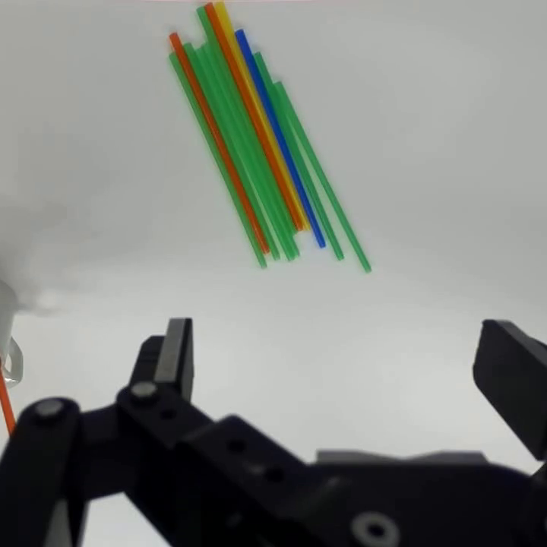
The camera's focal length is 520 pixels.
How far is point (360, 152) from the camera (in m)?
0.55
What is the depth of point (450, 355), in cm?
70.0
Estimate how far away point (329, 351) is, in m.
0.68
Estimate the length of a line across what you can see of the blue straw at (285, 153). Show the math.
True size ≈ 24.6 cm
Edges: (238, 30), (322, 247)
Size in the image = √((322 - 238)² + (247 - 30)²) = 233 px
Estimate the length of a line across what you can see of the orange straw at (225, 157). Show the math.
True size ≈ 24.7 cm
Edges: (172, 33), (267, 253)
Size in the image = √((267 - 172)² + (253 - 33)²) = 240 px
